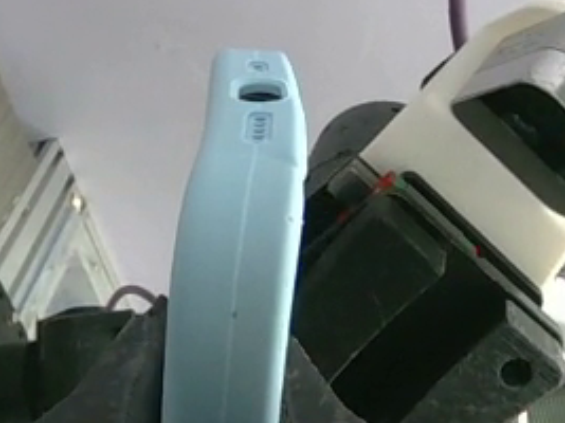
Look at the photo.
point (x=496, y=127) distance from viewpoint	20.8 cm
larger camera distance point (x=329, y=15) or point (x=481, y=100)	point (x=329, y=15)
how much farther point (x=34, y=216) is than point (x=384, y=237)	60.4 cm
d(point (x=34, y=216), point (x=329, y=15))	31.5 cm
camera range to point (x=210, y=41)	80.9 cm
